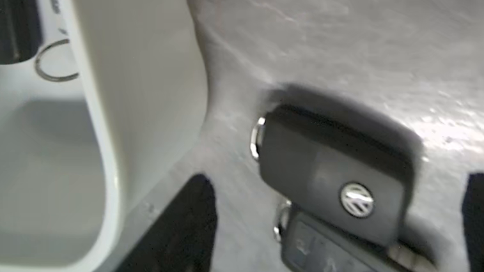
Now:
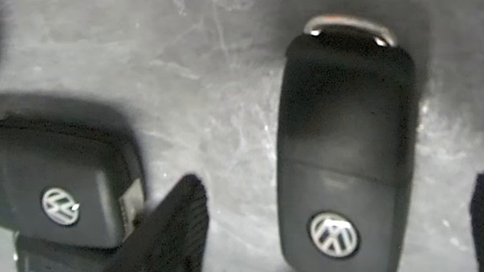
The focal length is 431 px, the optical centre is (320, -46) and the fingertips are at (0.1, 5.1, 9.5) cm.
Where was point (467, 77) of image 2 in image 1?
out of view
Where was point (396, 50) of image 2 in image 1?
out of view
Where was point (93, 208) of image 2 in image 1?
[384, 211]
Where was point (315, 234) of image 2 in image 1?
out of view
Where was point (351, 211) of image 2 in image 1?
out of view
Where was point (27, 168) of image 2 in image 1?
[339, 162]
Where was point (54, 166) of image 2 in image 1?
[365, 169]
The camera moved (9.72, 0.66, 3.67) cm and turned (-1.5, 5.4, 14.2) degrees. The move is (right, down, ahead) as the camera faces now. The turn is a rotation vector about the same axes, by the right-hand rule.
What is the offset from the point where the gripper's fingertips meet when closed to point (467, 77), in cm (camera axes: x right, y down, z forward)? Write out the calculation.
Same point in image 1: out of view, so can't triangulate
Estimated depth: about 10.6 cm
Right of the camera: about 3.6 cm
Down from the camera: about 2.8 cm
Offset = (right, down, depth) - fingertips = (3.6, 2.8, 10.6) - (0.1, 5.1, 9.5) = (3.5, -2.3, 1.1) cm
Between the fingers? no
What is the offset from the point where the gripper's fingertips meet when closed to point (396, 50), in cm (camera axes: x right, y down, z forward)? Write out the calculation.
Same point in image 1: out of view, so can't triangulate
Estimated depth: about 9.8 cm
Right of the camera: about 1.7 cm
Down from the camera: about 2.0 cm
Offset = (right, down, depth) - fingertips = (1.7, 2.0, 9.8) - (0.1, 5.1, 9.5) = (1.6, -3.1, 0.3) cm
Between the fingers? no
